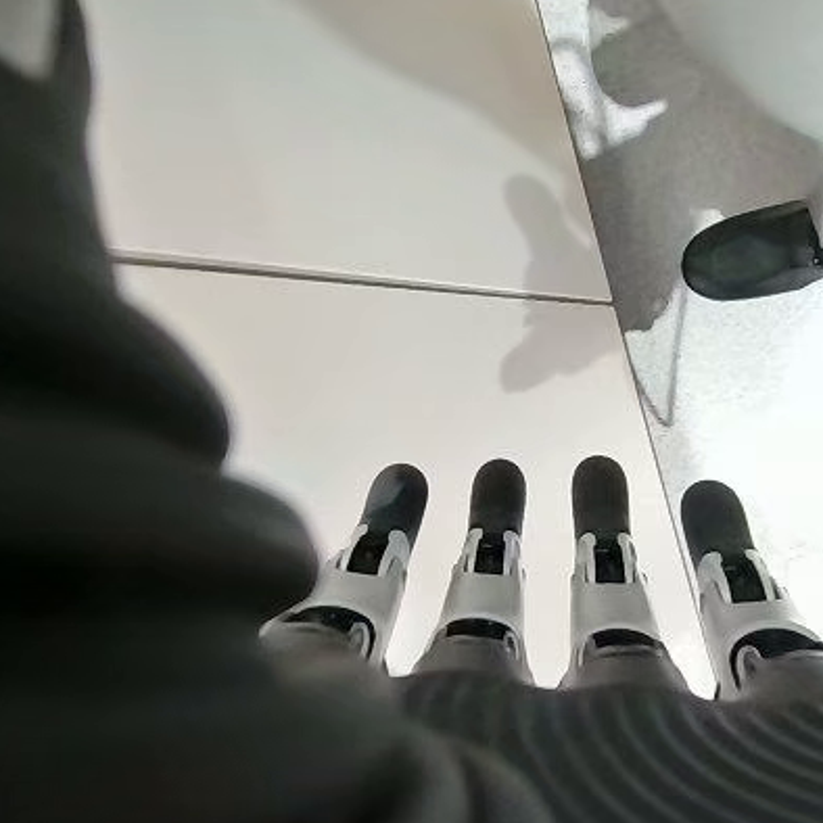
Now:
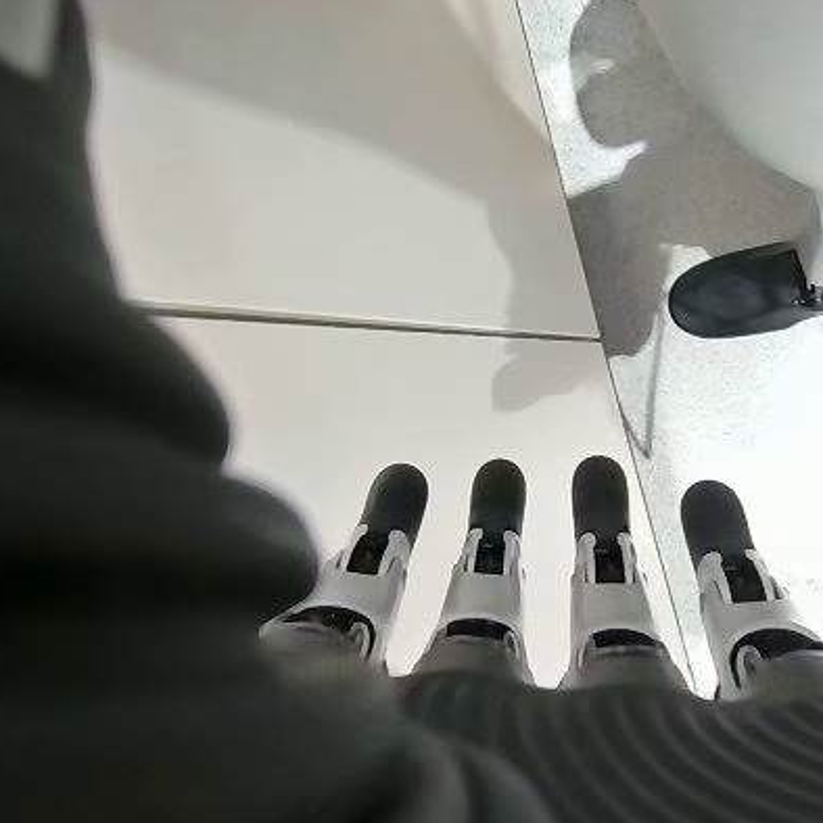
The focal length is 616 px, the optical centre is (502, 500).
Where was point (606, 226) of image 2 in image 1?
[619, 189]
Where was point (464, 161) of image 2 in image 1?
[475, 126]
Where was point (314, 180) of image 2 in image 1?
[330, 149]
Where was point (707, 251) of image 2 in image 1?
[720, 211]
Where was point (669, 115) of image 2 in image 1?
[683, 73]
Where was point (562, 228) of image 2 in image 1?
[575, 190]
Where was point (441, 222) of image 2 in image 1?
[453, 187]
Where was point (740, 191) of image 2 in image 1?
[754, 149]
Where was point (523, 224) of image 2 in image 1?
[534, 188]
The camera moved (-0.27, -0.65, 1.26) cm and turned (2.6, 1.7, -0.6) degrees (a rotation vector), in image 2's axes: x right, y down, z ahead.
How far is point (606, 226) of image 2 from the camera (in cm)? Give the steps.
Match in image 1: (619, 189)
Lens distortion: small
Without the rotation = (619, 189) rotated by (-2.6, -1.7, 0.6) degrees = (601, 226)
Parallax in x = 601 - 606 = -5 px, too small to triangulate
Depth by eye ≈ 51.2 cm
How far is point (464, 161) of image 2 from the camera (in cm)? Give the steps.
Match in image 1: (475, 126)
Lens distortion: small
Without the rotation = (475, 126) rotated by (-2.6, -1.7, 0.6) degrees = (461, 162)
Parallax in x = 461 - 464 = -3 px, too small to triangulate
Depth by eye ≈ 29.7 cm
